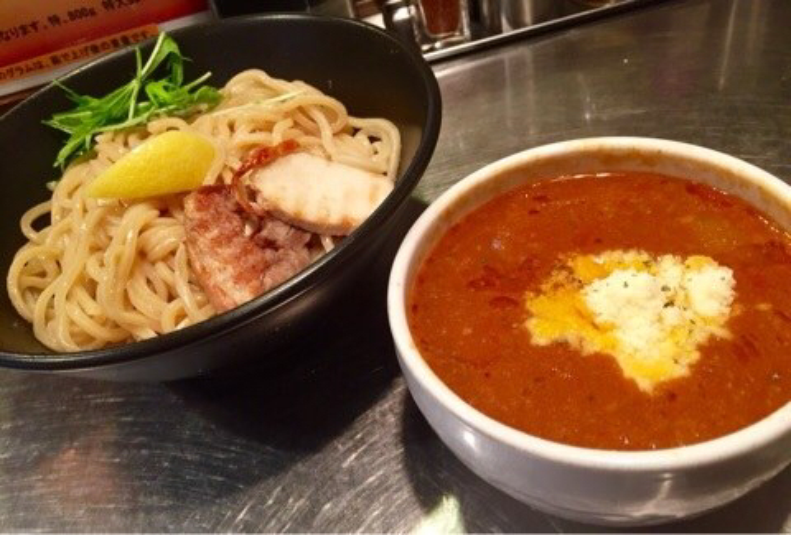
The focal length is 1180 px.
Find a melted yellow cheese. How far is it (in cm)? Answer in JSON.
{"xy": [635, 310], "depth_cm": 40.4}
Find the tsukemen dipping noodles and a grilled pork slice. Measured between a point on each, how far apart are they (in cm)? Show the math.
Tsukemen dipping noodles: at (191, 200), depth ≈ 49.2 cm
Grilled pork slice: at (318, 193), depth ≈ 48.9 cm
Gap in the image plane ≈ 5.3 cm
Depth gap = 49.2 - 48.9 = 0.3 cm
Total distance = √(gap in the image plane² + depth gap²) = √(5.3² + 0.3²) = 5.3 cm
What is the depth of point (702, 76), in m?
0.636
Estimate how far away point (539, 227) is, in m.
0.442
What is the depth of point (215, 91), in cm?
57.1
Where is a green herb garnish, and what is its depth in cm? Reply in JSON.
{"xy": [132, 101], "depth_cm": 55.8}
